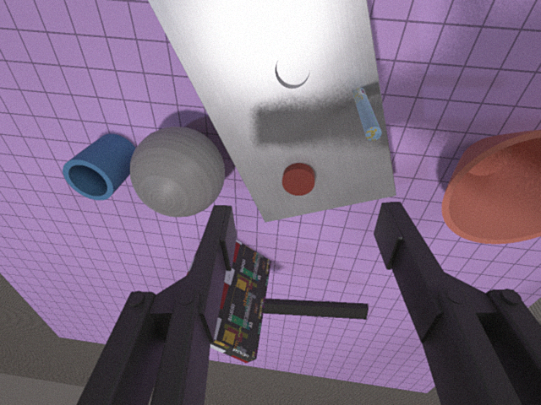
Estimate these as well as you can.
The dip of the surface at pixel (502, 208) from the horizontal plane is 60°.
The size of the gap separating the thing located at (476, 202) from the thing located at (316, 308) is 0.172 m.
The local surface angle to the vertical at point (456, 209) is 29°.
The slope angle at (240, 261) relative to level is 90°.
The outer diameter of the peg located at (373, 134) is 0.007 m.
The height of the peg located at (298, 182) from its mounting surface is 0.008 m.
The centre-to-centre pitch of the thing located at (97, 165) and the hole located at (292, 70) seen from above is 0.171 m.
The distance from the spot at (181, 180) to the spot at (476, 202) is 0.214 m.
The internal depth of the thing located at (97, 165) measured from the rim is 0.037 m.
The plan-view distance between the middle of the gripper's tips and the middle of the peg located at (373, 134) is 0.040 m.
